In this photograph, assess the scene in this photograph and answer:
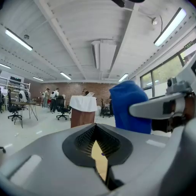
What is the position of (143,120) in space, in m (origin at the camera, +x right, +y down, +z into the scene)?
(0.081, 0.040, 0.085)

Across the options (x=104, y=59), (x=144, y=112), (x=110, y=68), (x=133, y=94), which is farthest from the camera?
(x=110, y=68)

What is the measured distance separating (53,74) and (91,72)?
285.5 cm

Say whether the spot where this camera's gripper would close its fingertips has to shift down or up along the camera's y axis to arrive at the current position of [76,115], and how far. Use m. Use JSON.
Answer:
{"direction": "down", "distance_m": 0.226}

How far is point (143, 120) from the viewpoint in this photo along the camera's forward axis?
85mm

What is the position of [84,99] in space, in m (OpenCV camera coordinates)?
(-0.199, 0.015, 0.858)

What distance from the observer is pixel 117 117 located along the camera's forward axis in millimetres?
116

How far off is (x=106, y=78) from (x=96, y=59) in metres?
2.28

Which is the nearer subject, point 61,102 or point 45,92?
point 61,102

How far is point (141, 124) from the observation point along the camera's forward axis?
0.09m

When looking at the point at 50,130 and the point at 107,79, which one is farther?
the point at 107,79

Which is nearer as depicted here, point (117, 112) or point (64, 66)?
point (117, 112)

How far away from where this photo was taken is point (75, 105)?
0.81 metres

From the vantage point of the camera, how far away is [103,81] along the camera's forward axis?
171.02 inches

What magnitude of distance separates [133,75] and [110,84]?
5.895 ft

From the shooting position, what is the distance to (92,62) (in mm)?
2487

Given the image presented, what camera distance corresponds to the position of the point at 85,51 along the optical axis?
1.76 meters

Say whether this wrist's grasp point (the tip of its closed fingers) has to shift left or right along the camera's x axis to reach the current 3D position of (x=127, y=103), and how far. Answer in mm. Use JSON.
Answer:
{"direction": "right", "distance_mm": 55}

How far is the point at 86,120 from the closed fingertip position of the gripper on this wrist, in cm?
86.5

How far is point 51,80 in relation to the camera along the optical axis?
13.401 ft

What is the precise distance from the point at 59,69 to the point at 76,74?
47.09 inches

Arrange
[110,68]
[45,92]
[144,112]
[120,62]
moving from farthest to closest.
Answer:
[45,92], [110,68], [120,62], [144,112]

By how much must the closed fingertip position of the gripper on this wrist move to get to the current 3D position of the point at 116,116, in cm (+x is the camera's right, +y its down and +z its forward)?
(3.6, -1.1, 0.7)

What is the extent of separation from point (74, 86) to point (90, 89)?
1.28 metres

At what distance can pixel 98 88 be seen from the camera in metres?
4.30

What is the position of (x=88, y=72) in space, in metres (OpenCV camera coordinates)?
(-0.582, -1.630, 3.410)

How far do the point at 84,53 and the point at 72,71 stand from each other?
1734 mm
